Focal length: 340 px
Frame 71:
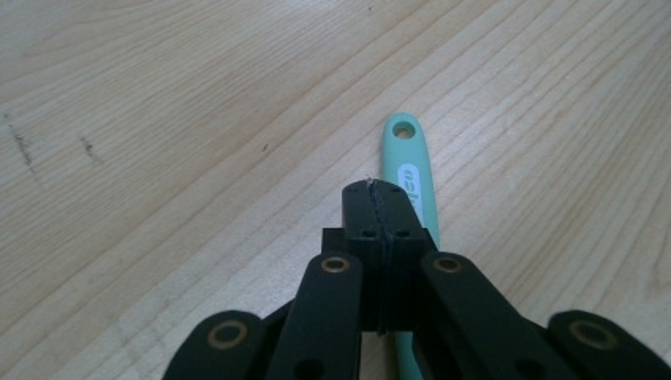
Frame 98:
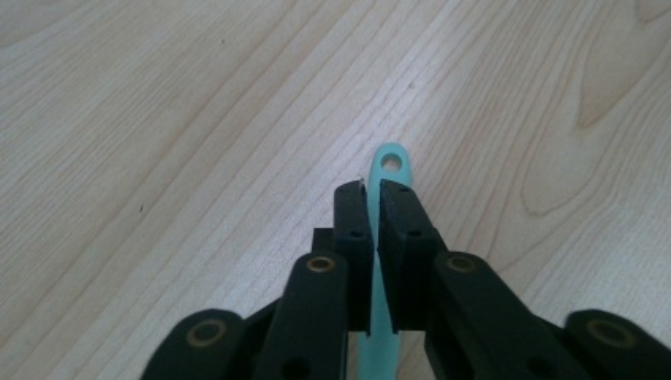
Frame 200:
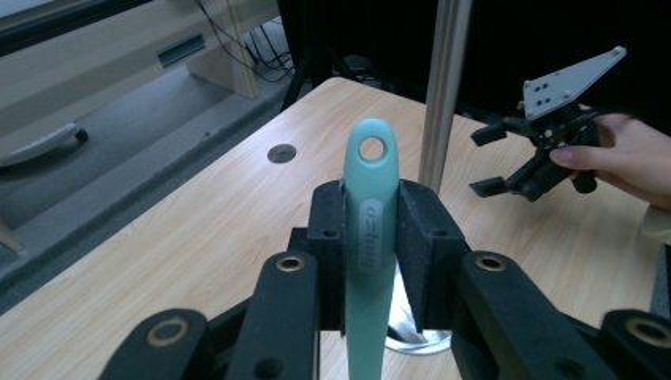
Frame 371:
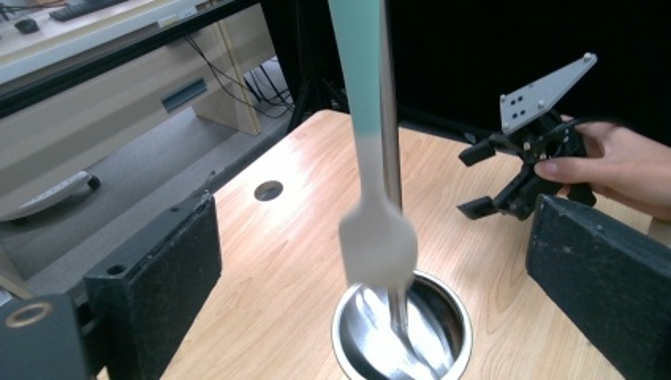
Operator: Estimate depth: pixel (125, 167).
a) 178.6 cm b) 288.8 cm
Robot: a)
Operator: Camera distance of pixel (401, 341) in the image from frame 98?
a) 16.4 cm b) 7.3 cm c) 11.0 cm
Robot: c)
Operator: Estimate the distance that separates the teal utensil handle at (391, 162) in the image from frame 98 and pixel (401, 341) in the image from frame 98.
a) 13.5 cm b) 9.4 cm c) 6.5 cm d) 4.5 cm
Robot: c)
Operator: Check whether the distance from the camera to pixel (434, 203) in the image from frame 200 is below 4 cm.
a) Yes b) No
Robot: b)
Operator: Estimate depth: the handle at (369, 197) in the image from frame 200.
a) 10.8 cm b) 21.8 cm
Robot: a)
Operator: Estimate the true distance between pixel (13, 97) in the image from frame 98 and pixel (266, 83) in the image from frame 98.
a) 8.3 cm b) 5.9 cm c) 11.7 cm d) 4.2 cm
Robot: c)
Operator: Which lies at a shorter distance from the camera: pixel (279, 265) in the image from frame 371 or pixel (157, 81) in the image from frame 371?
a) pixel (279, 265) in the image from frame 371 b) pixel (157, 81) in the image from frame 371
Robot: a)
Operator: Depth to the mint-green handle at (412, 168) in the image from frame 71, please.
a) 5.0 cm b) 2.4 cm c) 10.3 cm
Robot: c)
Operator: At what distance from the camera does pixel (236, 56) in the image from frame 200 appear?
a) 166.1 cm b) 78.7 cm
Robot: a)
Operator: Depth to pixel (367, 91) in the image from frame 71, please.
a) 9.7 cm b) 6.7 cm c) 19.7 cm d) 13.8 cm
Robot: d)
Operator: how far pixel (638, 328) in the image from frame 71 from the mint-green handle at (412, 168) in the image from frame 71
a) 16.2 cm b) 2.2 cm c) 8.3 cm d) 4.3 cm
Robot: c)
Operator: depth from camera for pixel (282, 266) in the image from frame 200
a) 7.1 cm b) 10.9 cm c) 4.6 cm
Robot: a)
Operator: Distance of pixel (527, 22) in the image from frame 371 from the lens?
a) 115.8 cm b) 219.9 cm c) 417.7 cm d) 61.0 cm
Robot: a)
